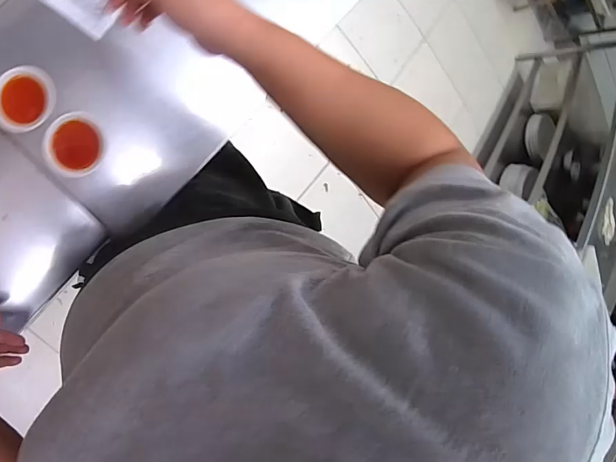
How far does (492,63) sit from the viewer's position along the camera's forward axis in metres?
2.073

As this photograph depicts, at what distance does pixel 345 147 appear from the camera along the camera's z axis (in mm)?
334

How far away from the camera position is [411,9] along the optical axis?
1757 mm

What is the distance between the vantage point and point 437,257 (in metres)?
0.174

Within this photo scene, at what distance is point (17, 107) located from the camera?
364 millimetres

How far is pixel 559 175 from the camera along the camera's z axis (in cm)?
162.6

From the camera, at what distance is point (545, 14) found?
228.0cm
